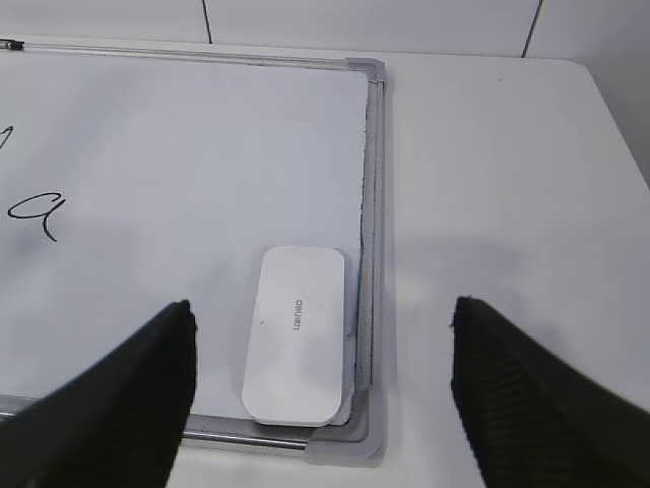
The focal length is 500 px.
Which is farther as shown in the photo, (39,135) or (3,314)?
(39,135)

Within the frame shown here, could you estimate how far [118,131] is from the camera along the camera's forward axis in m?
0.514

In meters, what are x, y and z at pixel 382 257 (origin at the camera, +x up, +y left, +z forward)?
(-0.027, -0.045, 0.411)

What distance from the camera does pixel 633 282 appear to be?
1.322 feet

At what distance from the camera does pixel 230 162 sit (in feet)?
1.594

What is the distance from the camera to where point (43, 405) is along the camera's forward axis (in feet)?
0.255

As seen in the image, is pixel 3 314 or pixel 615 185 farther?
pixel 615 185

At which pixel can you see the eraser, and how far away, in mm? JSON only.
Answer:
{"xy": [297, 333], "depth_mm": 349}

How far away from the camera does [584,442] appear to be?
6.5cm

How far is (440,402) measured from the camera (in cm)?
33.5

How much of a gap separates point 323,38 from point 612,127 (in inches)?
13.75

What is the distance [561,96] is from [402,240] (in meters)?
0.297

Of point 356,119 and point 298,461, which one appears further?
point 356,119

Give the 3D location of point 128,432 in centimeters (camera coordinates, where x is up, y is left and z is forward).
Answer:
(-3.5, 3.3, 8.4)

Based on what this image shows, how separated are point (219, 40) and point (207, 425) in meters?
0.494

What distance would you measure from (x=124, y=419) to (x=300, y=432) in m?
0.248

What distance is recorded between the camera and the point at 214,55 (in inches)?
24.22

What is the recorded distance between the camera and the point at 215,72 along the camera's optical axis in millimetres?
592
